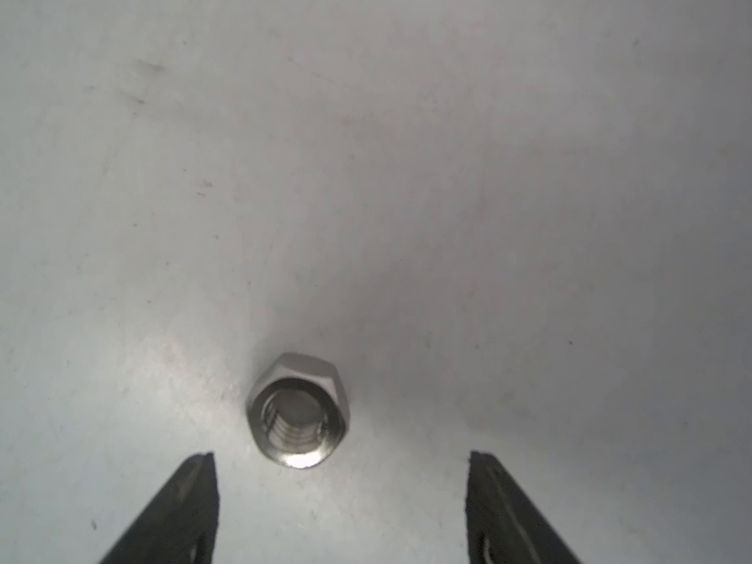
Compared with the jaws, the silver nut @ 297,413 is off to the left.
